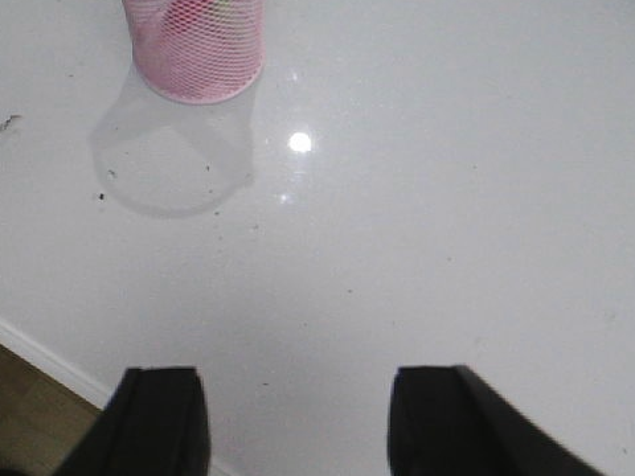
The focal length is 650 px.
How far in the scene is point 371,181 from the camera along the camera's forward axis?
384 millimetres

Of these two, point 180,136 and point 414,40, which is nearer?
point 180,136

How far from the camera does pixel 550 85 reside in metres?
0.427

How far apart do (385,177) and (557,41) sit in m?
0.161

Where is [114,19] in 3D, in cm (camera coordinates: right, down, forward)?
(-13.0, -14.0, 41.3)

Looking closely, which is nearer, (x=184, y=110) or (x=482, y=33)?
(x=184, y=110)

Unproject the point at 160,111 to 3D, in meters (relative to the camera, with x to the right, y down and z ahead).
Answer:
(-0.094, -0.076, 0.388)

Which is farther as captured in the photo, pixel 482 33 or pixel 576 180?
pixel 482 33

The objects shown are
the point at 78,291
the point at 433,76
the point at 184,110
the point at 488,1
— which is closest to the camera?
the point at 78,291

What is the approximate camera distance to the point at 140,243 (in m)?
0.352

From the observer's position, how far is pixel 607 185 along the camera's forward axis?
0.399m

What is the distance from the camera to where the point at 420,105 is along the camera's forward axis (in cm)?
41.0

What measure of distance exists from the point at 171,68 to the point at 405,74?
0.148m

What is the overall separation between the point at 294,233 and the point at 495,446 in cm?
27.8

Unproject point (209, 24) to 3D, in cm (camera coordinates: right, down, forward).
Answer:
(-5.6, -11.0, 33.5)

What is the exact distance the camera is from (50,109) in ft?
1.249

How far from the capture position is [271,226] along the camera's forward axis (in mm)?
364

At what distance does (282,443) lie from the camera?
1.039ft

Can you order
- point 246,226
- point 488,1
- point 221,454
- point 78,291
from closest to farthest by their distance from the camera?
point 221,454 → point 78,291 → point 246,226 → point 488,1

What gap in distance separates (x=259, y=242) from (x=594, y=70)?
0.249 m

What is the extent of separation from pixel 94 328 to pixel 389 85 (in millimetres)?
230

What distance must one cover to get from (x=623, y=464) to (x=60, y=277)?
0.300 m

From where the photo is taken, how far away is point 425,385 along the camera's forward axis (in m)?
0.107
